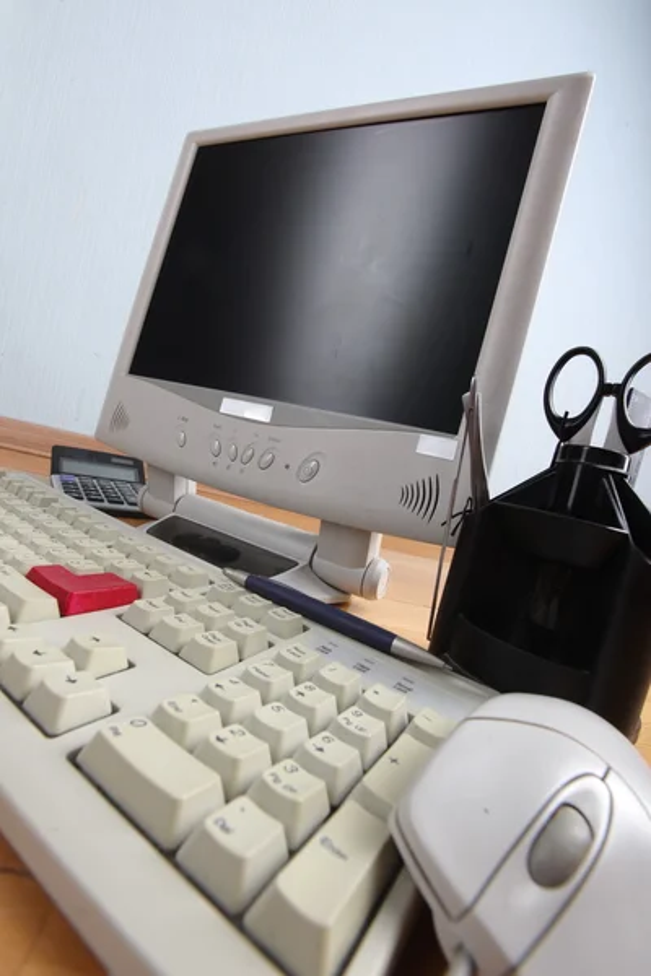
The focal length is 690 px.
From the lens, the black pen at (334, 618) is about 0.282 meters away.
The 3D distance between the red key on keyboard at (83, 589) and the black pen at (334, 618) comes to 0.098 meters.
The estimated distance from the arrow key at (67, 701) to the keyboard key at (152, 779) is 0.037 meters.
